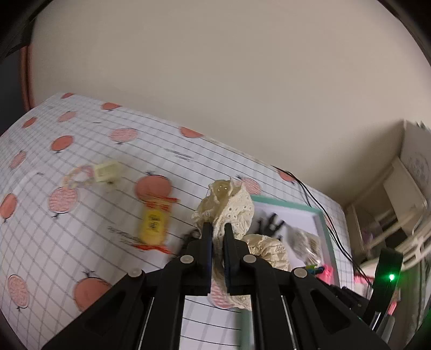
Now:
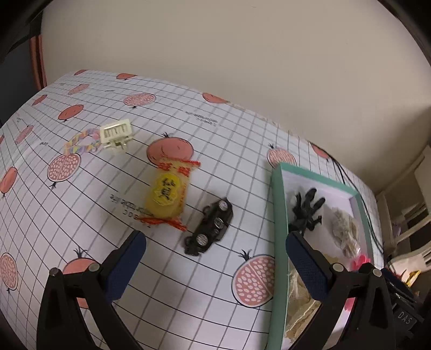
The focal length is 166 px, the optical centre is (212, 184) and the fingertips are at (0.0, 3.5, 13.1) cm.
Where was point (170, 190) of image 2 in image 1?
[155, 224]
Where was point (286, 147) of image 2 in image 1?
[253, 176]
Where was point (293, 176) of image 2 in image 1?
[257, 204]
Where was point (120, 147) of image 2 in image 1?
[111, 185]
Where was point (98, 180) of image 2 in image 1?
[96, 214]
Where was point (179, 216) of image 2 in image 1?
[164, 243]
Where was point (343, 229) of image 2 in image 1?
[302, 245]
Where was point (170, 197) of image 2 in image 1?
[157, 229]
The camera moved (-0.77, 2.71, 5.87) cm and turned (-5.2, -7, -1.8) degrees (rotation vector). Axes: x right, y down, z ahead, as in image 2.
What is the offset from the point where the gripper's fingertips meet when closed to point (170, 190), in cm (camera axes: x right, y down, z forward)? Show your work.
In image 1: (155, 224)
Lens distortion: too large to triangulate
Depth ≈ 17.5 cm
Right of the camera ≈ -4.6 cm
Down from the camera ≈ 0.7 cm
From the fingertips = (right, down, depth) - fingertips = (-4.6, 0.7, 17.5) - (0.0, 3.5, 13.1) = (-4.6, -2.8, 4.4) cm
Between the fingers? no
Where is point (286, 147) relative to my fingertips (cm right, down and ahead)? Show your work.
In image 1: (253, 176)
Lens distortion: too large to triangulate
Depth ≈ 31.1 cm
Right of the camera ≈ 15.2 cm
Down from the camera ≈ -7.6 cm
From the fingertips = (right, down, depth) - fingertips = (15.2, -7.6, 31.1) - (0.0, 3.5, 13.1) = (15.2, -11.1, 18.0) cm
Between the fingers? no
